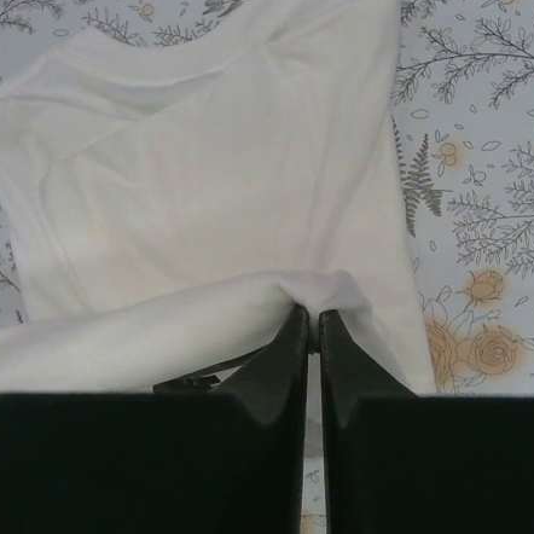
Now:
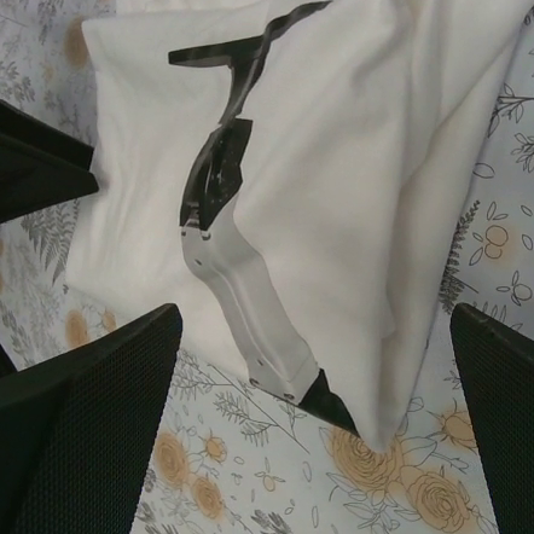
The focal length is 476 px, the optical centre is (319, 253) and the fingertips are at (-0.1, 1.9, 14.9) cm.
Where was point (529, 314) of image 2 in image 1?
[490, 187]
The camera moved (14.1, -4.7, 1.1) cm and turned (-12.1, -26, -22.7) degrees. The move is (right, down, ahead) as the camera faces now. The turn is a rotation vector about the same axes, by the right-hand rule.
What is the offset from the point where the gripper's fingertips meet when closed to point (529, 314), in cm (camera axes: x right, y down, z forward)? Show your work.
Match in image 1: (490, 187)
Lens distortion: small
Without the rotation = (490, 187) rotated by (12.1, 26, 22.7) degrees = (865, 195)
Shift in x = 865 − 529 = 336 px
Pixels from centre = 865 − 319 = 546 px
Depth = (focal length × move right − pixels from centre × move ahead) ÷ shift = (476 × 14.1 − 546 × 1.1) ÷ 336 = (6711.6 − 600.6) ÷ 336 = 6111 ÷ 336 = 18.2 cm
Right of the camera = (x − centre x) × depth ÷ focal length = (529 − 319) × 18.2 ÷ 476 = 8.0 cm
Down from the camera = (y − centre y) × depth ÷ focal length = (314 − 253) × 18.2 ÷ 476 = 2.3 cm
From the fingertips = (right, down, depth) − fingertips = (8.0, 2.3, 18.2) − (-0.1, 1.9, 14.9) = (8.1, 0.4, 3.3) cm
Would closing now pinch that exact spot? no
